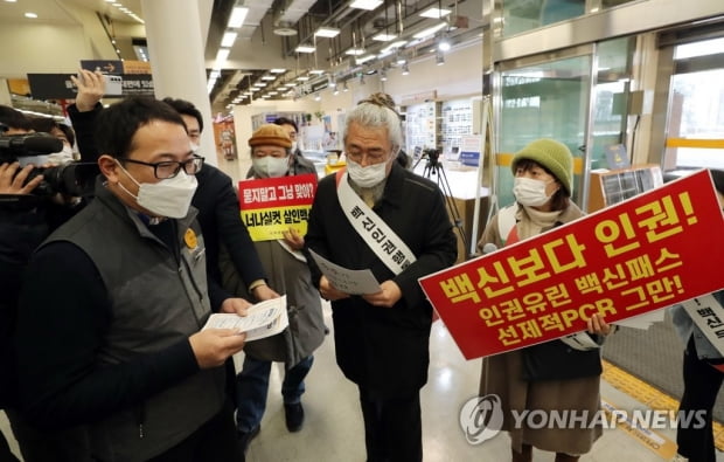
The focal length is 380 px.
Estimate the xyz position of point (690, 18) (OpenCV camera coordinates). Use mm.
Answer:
(2144, -1386, 2463)

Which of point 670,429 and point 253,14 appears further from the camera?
point 253,14

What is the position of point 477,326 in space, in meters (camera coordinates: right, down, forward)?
(0.41, 0.34, 1.36)

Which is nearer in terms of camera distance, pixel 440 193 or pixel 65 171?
pixel 65 171

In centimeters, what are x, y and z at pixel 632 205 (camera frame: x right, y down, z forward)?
(75, -7, 104)

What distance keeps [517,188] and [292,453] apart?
1730 millimetres

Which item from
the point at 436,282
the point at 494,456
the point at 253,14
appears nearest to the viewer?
the point at 436,282

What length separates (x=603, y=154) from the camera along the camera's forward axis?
503 cm

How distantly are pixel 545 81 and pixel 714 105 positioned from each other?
2.50 m

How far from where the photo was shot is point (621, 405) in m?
2.25

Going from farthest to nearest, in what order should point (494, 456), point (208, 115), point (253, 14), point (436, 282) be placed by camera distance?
point (253, 14), point (208, 115), point (494, 456), point (436, 282)

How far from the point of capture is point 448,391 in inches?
95.5

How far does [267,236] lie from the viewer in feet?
6.26

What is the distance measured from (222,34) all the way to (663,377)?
9237mm

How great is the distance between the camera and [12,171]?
3.48ft

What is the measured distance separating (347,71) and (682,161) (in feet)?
25.1

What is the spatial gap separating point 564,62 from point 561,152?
2959 millimetres

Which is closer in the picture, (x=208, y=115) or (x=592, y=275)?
(x=592, y=275)

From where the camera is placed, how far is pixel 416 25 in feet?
29.1

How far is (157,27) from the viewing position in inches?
119

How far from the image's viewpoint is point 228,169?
15641mm

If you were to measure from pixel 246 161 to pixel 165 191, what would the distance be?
1767cm

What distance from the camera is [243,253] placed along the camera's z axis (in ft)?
5.36
